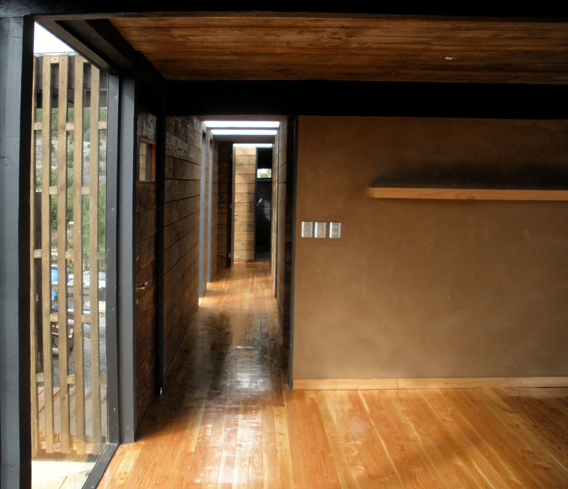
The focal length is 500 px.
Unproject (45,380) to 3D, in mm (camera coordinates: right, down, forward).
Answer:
(-1091, 621, 2277)

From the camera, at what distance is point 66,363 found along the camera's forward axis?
243 centimetres

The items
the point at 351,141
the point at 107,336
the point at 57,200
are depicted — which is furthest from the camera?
the point at 351,141

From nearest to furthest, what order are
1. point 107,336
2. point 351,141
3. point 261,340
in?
point 107,336 < point 351,141 < point 261,340

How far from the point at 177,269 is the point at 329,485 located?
2.44 meters

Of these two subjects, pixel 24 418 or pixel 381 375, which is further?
pixel 381 375

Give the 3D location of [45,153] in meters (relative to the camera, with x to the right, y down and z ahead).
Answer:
(-1.07, -0.41, 2.24)

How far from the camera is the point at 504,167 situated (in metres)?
3.79

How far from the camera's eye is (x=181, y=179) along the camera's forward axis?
14.8 ft

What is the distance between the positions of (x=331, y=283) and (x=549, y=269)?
5.66ft

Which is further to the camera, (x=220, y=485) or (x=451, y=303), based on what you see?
(x=451, y=303)

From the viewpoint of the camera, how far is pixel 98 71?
2654 millimetres

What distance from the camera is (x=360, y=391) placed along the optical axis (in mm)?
3861

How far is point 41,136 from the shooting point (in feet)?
7.27

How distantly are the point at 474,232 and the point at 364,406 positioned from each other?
1556mm

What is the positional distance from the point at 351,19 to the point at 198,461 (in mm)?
2442

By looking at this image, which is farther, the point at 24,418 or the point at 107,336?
the point at 107,336

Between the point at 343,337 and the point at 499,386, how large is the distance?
1328mm

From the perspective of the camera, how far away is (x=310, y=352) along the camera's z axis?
3869 mm

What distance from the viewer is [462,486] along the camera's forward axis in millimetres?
2658

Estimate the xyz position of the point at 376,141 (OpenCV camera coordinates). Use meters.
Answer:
(0.69, -0.77, 3.71)

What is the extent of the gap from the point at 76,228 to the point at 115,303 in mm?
544

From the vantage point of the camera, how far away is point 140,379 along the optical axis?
322cm
